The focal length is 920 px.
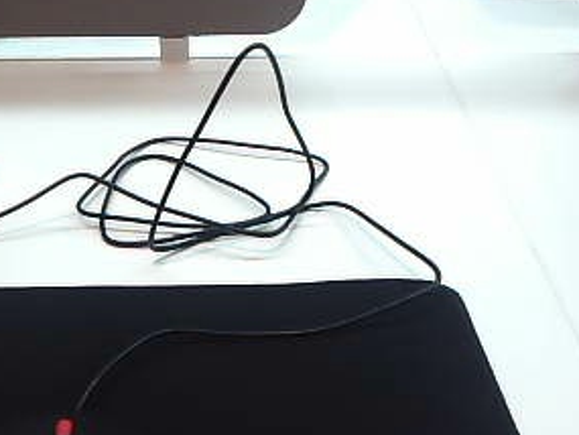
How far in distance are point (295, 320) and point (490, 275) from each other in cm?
10.4

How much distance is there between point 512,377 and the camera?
381 millimetres

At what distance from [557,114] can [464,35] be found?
0.169m

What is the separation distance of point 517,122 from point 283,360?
0.301m

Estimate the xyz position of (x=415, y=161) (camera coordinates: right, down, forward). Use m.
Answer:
(0.074, -0.033, 0.561)

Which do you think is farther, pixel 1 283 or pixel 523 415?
pixel 1 283

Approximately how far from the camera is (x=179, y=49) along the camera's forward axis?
71.9cm

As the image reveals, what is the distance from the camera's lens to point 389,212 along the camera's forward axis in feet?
1.650

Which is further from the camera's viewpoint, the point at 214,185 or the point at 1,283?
the point at 214,185

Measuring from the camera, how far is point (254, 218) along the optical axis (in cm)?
48.2

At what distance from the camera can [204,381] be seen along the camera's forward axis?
365mm

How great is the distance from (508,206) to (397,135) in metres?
0.106

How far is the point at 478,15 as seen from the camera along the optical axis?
82.6 centimetres

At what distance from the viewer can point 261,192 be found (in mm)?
523

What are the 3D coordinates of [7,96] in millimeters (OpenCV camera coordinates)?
(-203, -88, 651)

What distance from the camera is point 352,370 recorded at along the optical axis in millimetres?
375

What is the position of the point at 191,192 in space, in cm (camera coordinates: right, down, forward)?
(-5.5, -1.5, 52.2)

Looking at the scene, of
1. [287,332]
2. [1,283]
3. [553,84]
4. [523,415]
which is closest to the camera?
[523,415]

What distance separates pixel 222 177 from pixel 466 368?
21.1 cm

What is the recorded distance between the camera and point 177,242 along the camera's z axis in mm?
465

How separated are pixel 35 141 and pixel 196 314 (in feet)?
0.762

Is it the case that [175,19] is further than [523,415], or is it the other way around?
[175,19]

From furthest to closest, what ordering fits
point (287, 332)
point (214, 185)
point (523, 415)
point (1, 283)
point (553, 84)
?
1. point (553, 84)
2. point (214, 185)
3. point (1, 283)
4. point (287, 332)
5. point (523, 415)
